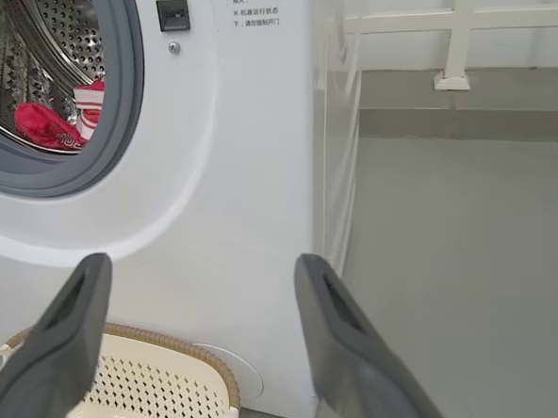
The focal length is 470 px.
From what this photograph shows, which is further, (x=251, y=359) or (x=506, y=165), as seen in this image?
(x=506, y=165)

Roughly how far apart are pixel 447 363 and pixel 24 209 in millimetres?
569

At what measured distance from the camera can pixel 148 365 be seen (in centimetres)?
52.8

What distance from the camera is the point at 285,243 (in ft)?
1.310

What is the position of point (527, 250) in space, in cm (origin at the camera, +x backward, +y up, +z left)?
(-83.4, -7.0, -39.7)

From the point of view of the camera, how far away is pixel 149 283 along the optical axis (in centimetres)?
46.7

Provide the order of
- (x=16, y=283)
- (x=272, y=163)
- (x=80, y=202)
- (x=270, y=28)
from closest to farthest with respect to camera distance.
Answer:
(x=270, y=28), (x=272, y=163), (x=80, y=202), (x=16, y=283)

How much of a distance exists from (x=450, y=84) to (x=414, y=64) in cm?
13.9

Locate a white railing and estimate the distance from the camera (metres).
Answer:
(527, 18), 1.175 metres

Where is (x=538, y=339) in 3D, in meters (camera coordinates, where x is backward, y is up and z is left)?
(-0.680, -0.176, -0.342)

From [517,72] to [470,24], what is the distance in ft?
0.715

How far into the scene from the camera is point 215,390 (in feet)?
1.613

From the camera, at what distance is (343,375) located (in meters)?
0.081

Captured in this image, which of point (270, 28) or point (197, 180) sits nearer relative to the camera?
point (270, 28)

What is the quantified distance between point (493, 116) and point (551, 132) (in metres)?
0.122

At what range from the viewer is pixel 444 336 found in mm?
688

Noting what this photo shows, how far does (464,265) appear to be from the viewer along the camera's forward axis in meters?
0.811

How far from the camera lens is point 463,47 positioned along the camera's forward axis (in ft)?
4.011
